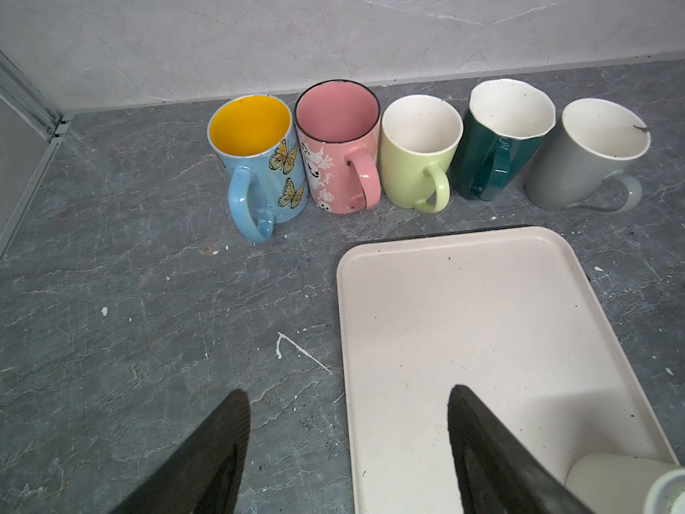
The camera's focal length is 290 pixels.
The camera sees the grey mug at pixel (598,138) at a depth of 12.1 inches.
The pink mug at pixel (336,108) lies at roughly 12.6 inches from the camera.
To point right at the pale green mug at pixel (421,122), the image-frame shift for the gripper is up.
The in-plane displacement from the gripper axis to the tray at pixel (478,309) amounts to 5.5 inches to the right and 4.3 inches down.
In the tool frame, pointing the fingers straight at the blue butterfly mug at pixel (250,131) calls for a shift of 4.3 inches to the left and 1.9 inches up.
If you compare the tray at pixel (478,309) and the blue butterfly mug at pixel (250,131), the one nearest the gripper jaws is the tray.
